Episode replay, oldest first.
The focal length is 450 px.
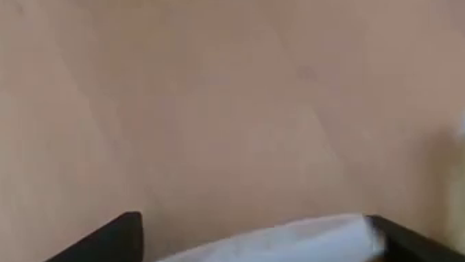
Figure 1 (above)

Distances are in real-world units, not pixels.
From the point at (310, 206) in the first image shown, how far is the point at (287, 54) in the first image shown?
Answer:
0.04m.
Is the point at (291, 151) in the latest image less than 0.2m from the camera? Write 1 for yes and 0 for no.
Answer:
1
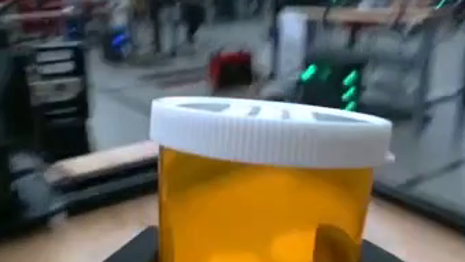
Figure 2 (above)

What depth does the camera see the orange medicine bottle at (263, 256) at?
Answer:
0.07m.
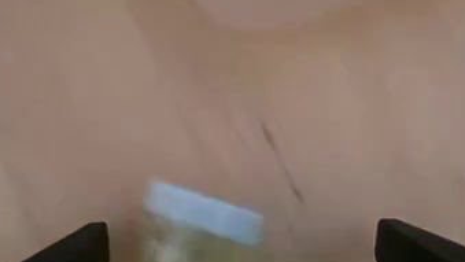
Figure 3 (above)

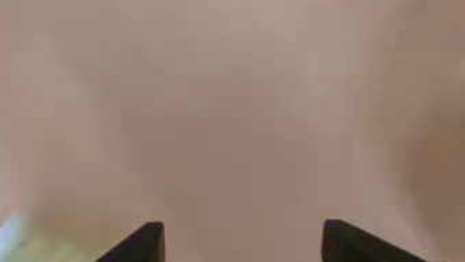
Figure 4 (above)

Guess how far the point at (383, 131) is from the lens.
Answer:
0.19m.
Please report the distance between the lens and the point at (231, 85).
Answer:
0.18m.
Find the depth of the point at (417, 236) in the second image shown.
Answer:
0.41m.
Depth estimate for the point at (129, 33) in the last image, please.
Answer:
0.18m.
